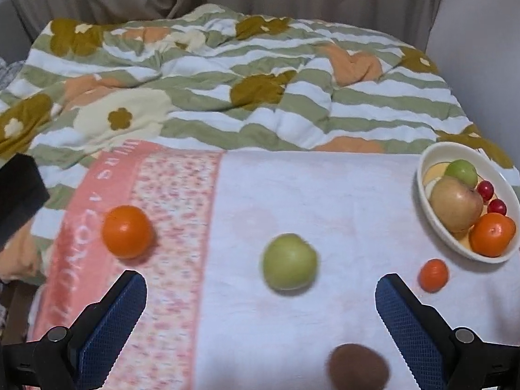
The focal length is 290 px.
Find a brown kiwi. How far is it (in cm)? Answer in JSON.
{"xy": [358, 373], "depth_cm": 20.0}
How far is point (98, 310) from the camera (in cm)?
7.6
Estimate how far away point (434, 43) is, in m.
1.047
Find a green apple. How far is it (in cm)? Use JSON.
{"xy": [290, 262], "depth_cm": 25.1}
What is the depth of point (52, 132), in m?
0.645
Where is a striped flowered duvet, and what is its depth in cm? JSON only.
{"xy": [218, 87], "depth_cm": 74.6}
